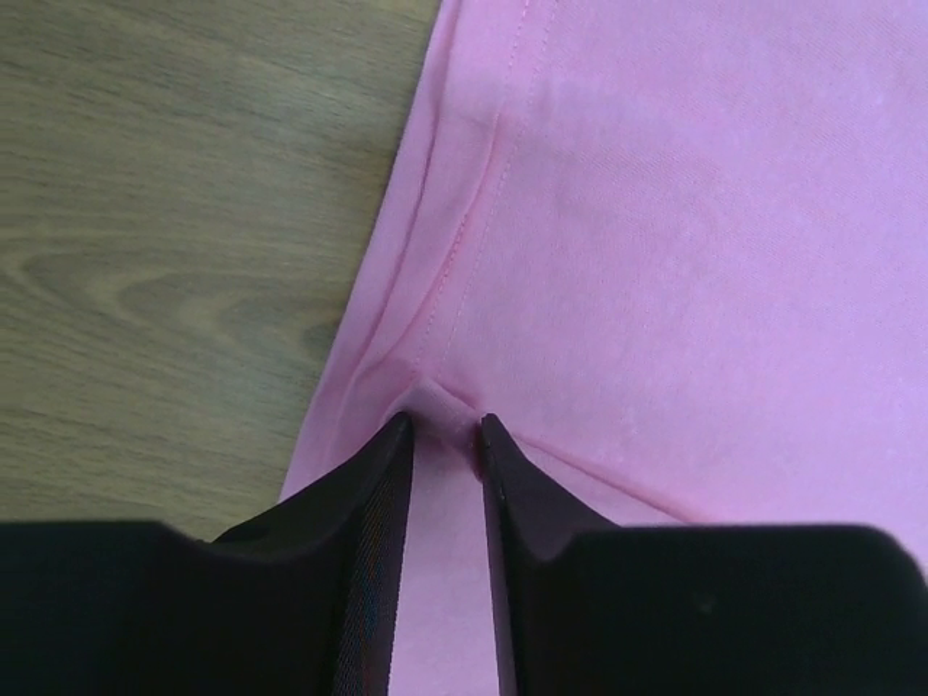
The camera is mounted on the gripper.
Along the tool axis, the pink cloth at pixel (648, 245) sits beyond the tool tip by 3.6 cm.
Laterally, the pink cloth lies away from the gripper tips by 5.4 cm right.
